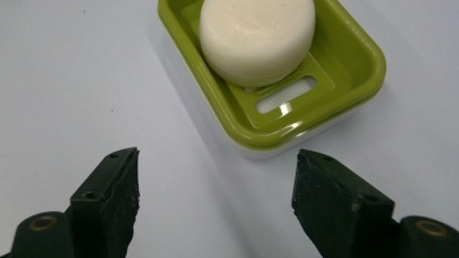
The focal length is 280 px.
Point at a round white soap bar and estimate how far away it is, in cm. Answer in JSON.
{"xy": [257, 26], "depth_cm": 14.8}
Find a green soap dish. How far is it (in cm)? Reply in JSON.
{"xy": [342, 66], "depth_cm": 16.7}
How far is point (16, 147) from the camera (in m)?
0.204
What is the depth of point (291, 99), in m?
0.178
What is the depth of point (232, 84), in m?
0.180
